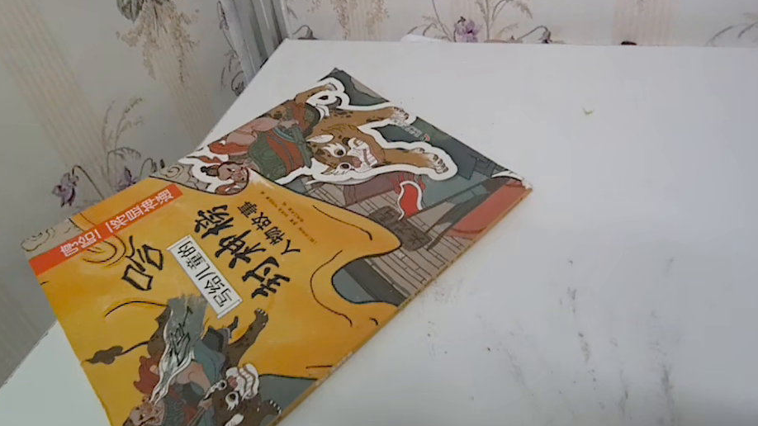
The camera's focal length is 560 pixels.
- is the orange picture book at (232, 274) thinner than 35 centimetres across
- Yes
